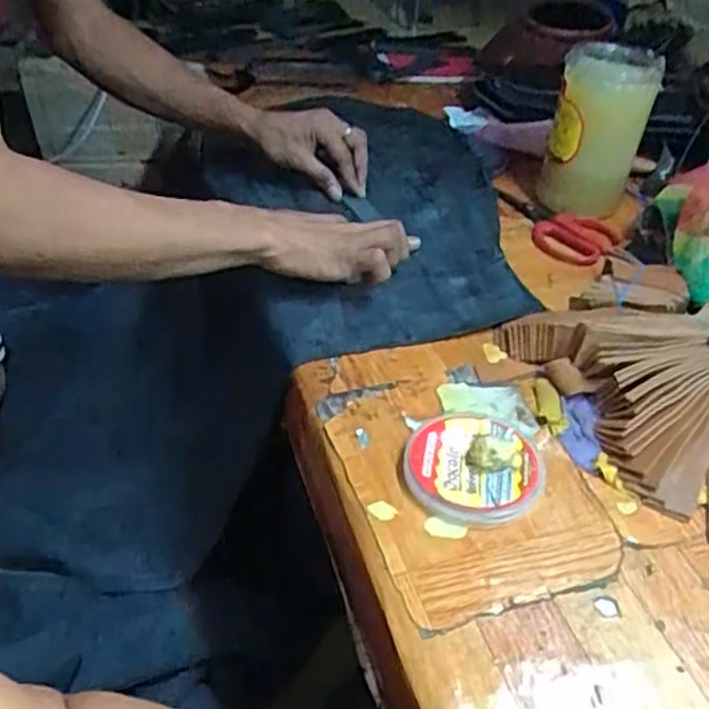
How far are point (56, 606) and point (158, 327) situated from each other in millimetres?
399

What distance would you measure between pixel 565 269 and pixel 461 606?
420 mm

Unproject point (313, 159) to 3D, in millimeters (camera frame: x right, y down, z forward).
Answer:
(-47, -223, 851)

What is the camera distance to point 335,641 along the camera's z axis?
665 millimetres

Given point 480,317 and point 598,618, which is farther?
point 480,317

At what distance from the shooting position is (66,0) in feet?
3.319

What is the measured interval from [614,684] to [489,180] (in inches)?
25.44

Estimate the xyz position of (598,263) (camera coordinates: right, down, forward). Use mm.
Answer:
(245, -91, 746)

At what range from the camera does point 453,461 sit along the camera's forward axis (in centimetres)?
52.4

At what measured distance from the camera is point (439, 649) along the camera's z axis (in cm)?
42.5

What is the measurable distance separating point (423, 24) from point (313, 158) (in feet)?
2.666

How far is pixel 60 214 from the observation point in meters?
0.536

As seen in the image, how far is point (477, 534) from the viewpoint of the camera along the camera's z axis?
19.14 inches

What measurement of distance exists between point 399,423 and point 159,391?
58.5 centimetres

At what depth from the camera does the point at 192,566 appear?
0.726 meters

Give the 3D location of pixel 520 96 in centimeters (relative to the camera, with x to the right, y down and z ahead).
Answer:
(23.3, -36.3, 104.9)

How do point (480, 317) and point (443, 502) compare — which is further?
point (480, 317)

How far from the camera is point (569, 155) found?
0.816 meters

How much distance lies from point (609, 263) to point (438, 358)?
209mm

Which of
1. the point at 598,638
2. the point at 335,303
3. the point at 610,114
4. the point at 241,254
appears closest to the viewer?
the point at 598,638

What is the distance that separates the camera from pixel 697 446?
536 millimetres

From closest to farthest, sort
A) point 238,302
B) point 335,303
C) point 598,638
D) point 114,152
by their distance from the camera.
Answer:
point 598,638 < point 335,303 < point 238,302 < point 114,152

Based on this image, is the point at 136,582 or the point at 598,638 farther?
the point at 136,582
